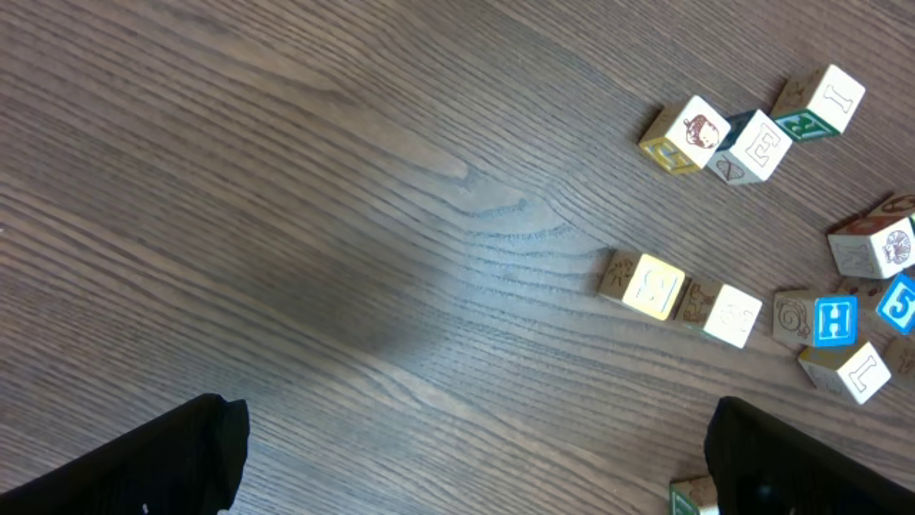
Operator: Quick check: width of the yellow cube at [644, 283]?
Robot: About 3.0 cm.
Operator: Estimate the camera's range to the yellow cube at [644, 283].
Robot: About 26.1 cm.
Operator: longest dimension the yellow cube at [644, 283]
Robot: About 4.2 cm.
